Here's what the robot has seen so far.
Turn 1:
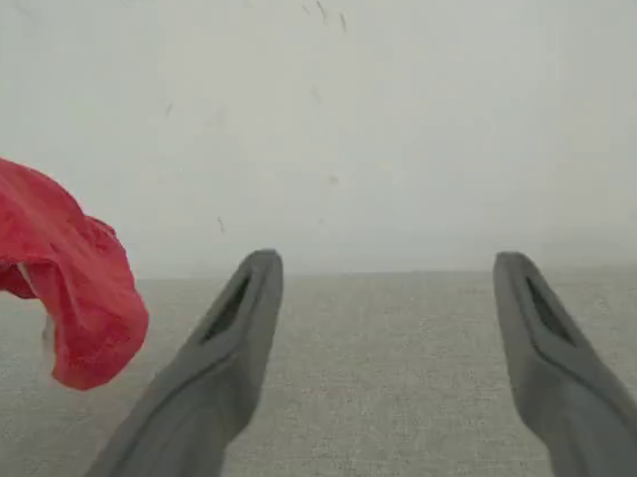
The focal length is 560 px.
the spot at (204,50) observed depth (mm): 530
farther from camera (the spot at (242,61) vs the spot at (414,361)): spot at (242,61)
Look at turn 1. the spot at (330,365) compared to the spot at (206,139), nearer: spot at (330,365)
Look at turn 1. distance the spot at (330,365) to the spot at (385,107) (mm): 278
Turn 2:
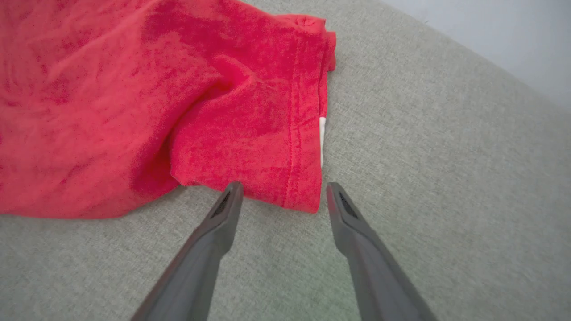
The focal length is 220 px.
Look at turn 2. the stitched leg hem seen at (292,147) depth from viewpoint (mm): 133
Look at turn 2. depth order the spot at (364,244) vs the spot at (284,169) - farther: spot at (284,169)
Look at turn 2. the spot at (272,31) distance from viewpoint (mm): 148
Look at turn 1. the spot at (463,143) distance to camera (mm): 533
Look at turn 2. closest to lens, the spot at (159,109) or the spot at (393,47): spot at (159,109)
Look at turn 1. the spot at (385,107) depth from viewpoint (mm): 528
